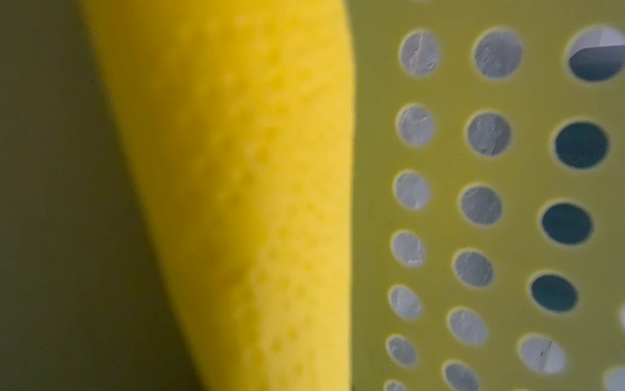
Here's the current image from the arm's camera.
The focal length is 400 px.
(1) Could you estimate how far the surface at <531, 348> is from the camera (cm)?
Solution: 8.7
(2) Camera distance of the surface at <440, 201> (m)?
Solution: 0.087
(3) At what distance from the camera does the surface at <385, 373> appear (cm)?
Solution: 11.3
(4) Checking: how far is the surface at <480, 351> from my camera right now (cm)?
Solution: 9.4
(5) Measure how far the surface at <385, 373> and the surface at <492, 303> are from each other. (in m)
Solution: 0.039
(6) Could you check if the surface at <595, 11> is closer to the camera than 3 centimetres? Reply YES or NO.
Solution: NO.
